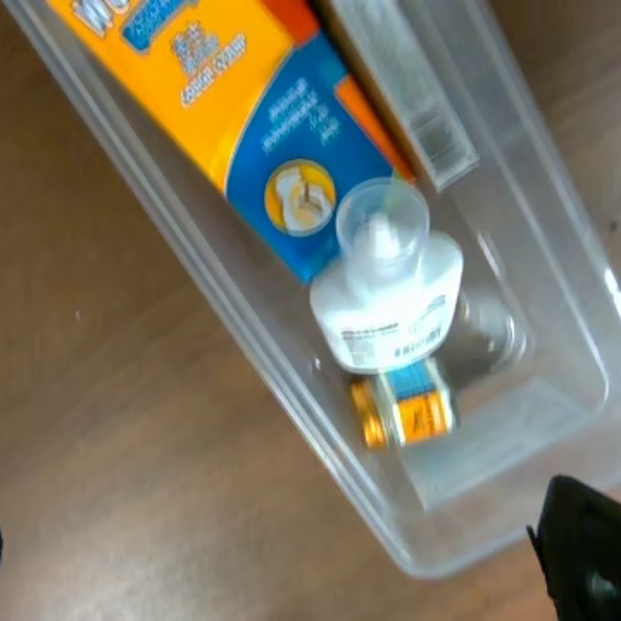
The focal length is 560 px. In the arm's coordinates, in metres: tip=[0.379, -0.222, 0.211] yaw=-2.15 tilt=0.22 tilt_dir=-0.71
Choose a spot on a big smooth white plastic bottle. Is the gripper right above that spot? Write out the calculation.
Big smooth white plastic bottle: pixel (385, 292)
Where the gripper would land: (262, 312)
Gap right in the image ≈ 0.045 m
Gap up in the image ≈ 0.013 m
Image right, in the arm's axes = (cos(yaw), sin(yaw)) = (cos(-2.15), sin(-2.15)) = (-0.547, -0.837)
Image up, in the arm's axes = (-sin(yaw), cos(yaw)) = (0.837, -0.547)
Move = gap right × image right + gap up × image up = 0.045 × (-0.547, -0.837) + 0.013 × (0.837, -0.547) = (-0.014, -0.045) m
Goal = tip + move = (0.379, -0.222) + (-0.014, -0.045) = (0.365, -0.267) m
Length of the move = √((-0.014)² + (-0.045)²) = 0.047 m
Lined up (within 0.02 m)? 0.047 ≥ 0.02, so no
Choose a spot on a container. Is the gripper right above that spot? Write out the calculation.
Container: pixel (561, 399)
Where the gripper would land: (262, 312)
Gap right in the image ≈ 0.152 m
Gap up in the image ≈ -0.053 m
Image right, in the arm's axes = (cos(yaw), sin(yaw)) = (cos(-2.15), sin(-2.15)) = (-0.547, -0.837)
Image up, in the arm's axes = (-sin(yaw), cos(yaw)) = (0.837, -0.547)
Move = gap right × image right + gap up × image up = 0.152 × (-0.547, -0.837) + (-0.053) × (0.837, -0.547) = (-0.128, -0.098) m
Goal = tip + move = (0.379, -0.222) + (-0.128, -0.098) = (0.251, -0.320) m
Length of the move = √((-0.128)² + (-0.098)²) = 0.161 m
Lined up (within 0.02 m)? 0.161 ≥ 0.02, so no
